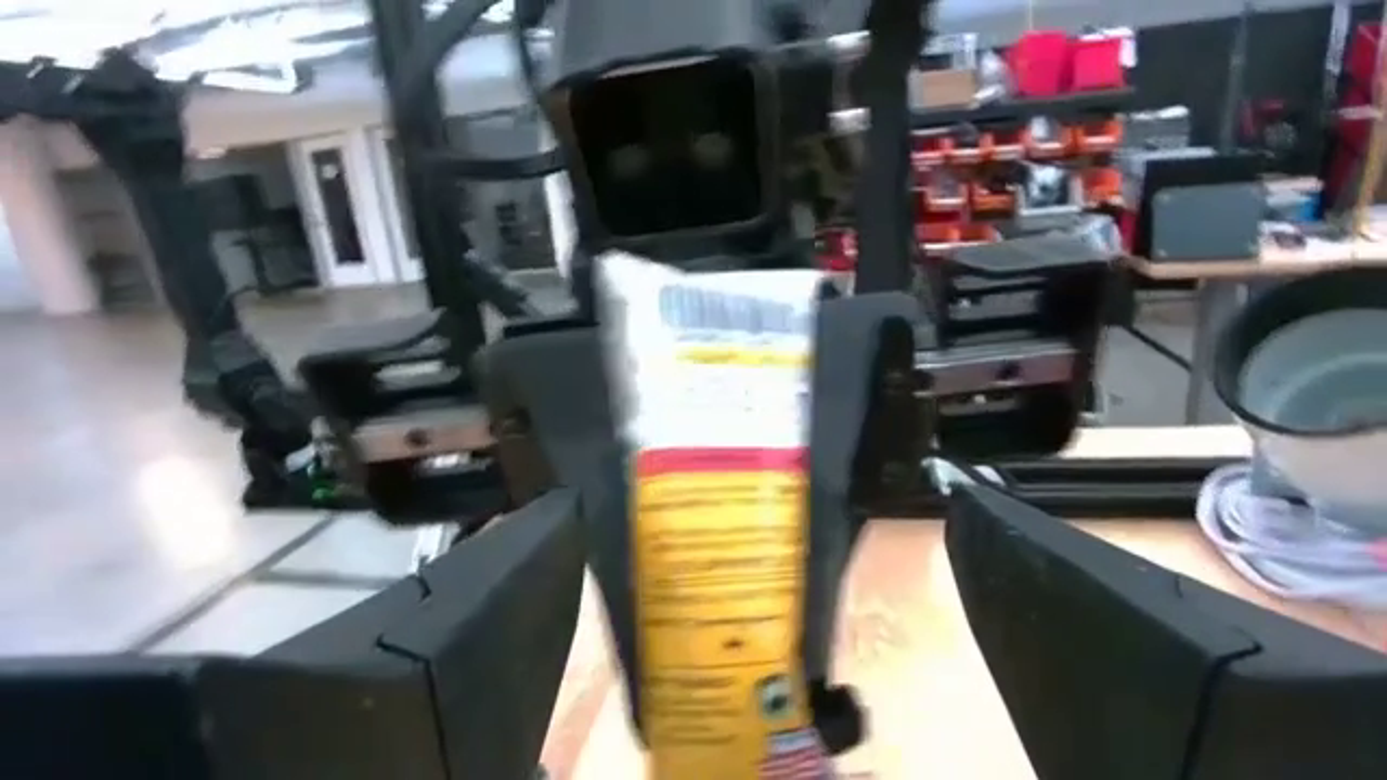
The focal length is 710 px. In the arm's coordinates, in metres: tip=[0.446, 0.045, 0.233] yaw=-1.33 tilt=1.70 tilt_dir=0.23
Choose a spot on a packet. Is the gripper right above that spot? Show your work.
Packet: at (724, 464)
Going straight down, the gripper lands at: (763, 512)
Gap right in the picture ≈ -0.006 m
Gap up in the picture ≈ -0.003 m
Picture right, in the arm's axes = (cos(yaw), sin(yaw)) = (cos(-1.33), sin(-1.33)) = (0.238, -0.971)
Picture up, in the arm's axes = (-sin(yaw), cos(yaw)) = (0.971, 0.238)
Move = gap right × picture right + gap up × picture up = -0.006 × (0.238, -0.971) + (-0.003) × (0.971, 0.238) = (-0.004, 0.005) m
Goal = tip + move = (0.446, 0.045) + (-0.004, 0.005) = (0.442, 0.050) m
Distance to move = √((-0.004)² + 0.005²) = 0.006 m
Lined up (within 0.02 m)? 0.006 < 0.02, so yes
